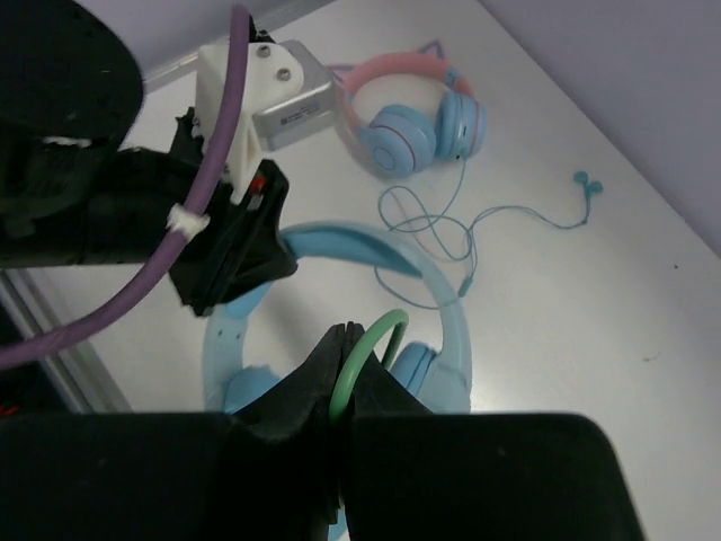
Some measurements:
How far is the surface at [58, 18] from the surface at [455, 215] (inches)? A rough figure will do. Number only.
19
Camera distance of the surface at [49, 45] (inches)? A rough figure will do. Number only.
5
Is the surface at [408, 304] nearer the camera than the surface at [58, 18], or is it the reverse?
surface at [58, 18]
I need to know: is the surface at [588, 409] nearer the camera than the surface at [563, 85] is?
Yep
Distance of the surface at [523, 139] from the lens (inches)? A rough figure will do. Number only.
24
